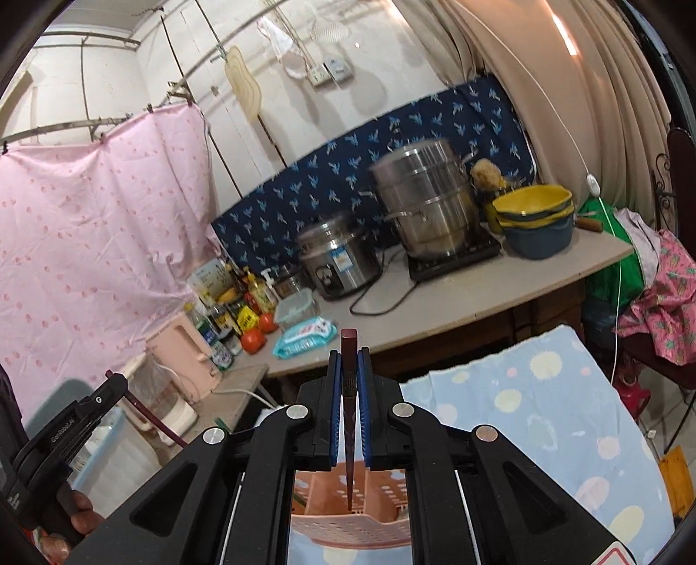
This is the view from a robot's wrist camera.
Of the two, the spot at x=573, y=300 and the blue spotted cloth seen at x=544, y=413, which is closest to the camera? the blue spotted cloth seen at x=544, y=413
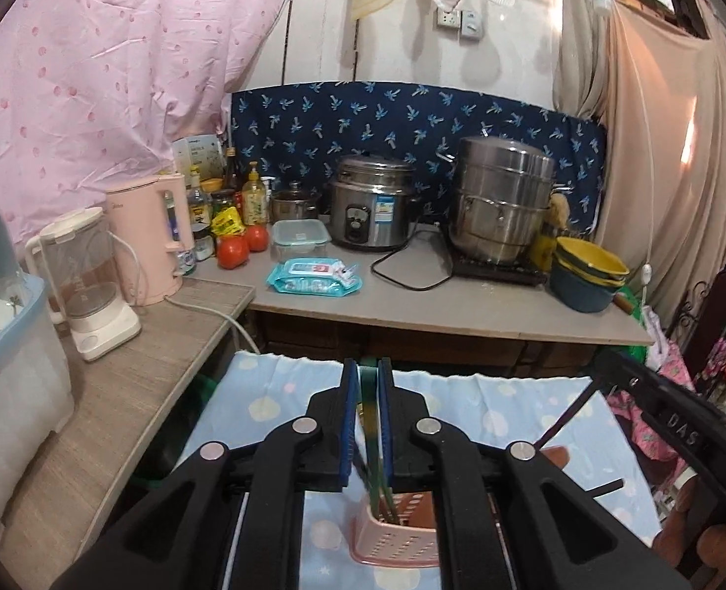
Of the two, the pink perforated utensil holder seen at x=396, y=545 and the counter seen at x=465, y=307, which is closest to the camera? the pink perforated utensil holder
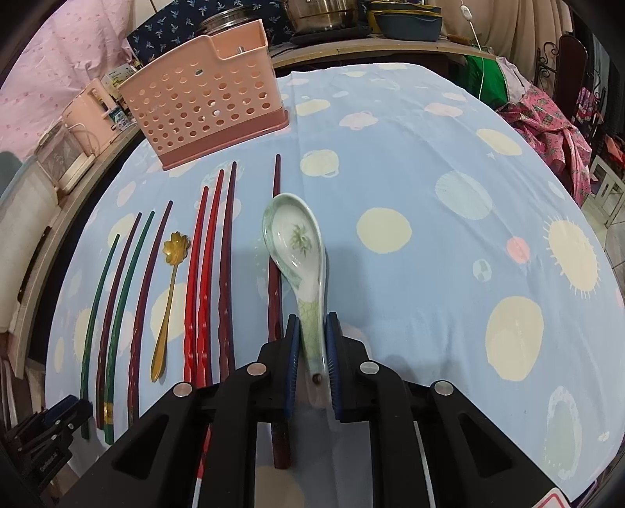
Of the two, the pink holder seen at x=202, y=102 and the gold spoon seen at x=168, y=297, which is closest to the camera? the gold spoon
